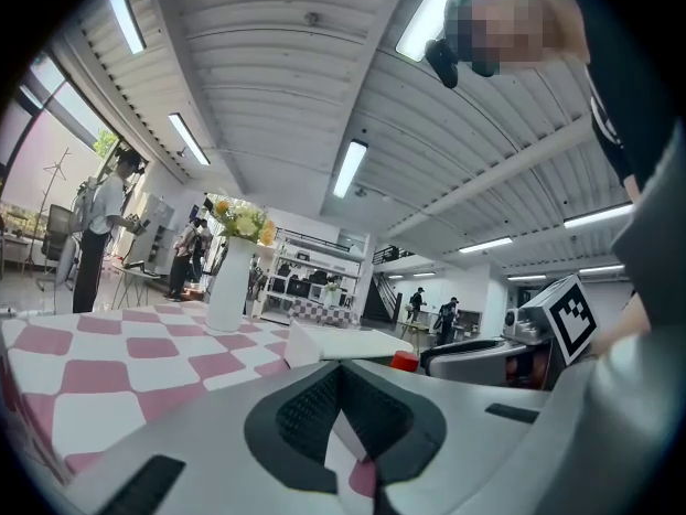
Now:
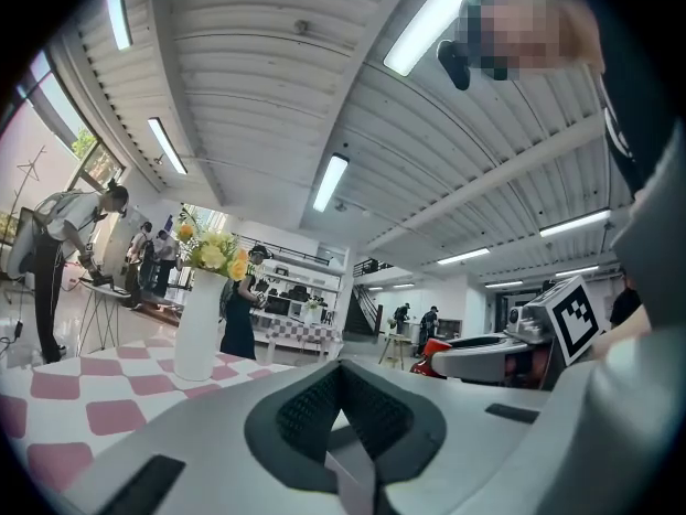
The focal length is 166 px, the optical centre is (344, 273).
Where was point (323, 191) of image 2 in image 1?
[343, 177]
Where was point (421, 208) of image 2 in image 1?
[443, 194]
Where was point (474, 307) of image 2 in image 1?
[496, 299]
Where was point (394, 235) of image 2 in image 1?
[415, 221]
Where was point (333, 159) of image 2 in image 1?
[352, 145]
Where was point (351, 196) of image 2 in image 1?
[371, 182]
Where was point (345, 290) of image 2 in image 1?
[365, 276]
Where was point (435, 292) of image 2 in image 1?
[456, 283]
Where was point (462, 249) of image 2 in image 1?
[485, 238]
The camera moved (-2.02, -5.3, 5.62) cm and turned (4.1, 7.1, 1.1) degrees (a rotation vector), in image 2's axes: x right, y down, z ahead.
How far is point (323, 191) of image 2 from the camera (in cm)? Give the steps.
Match in image 1: (343, 177)
Lens distortion: too large to triangulate
Estimated depth ≈ 218.8 cm
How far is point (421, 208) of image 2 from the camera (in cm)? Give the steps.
Match in image 1: (443, 194)
Lens distortion: too large to triangulate
Estimated depth ≈ 266.9 cm
